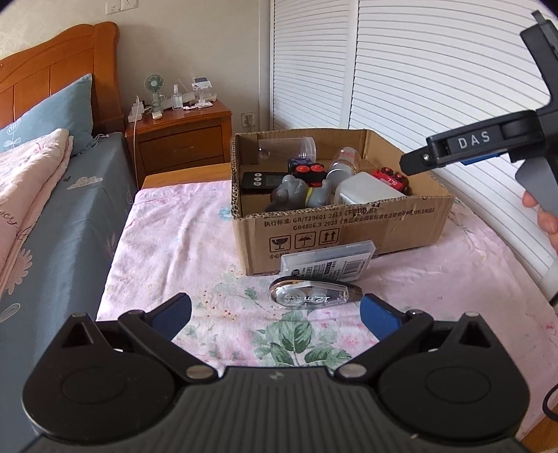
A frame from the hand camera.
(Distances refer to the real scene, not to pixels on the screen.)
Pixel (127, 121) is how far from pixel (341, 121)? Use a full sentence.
The actual distance between pixel (341, 121) and pixel (127, 121) is close to 980 mm.

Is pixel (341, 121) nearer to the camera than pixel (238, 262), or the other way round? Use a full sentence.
Of pixel (238, 262) and pixel (341, 121), the shallower in depth is pixel (238, 262).

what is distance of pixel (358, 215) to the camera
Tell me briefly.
Pixel (358, 215) sits 238 mm from the camera.

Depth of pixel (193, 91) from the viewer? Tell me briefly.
The camera is separated from pixel (193, 91) by 1174 mm.

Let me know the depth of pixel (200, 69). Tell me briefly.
From the lens, pixel (200, 69) is about 1169 mm away.

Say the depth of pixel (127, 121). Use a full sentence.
Relative to the camera, pixel (127, 121) sits at a depth of 1024 mm.

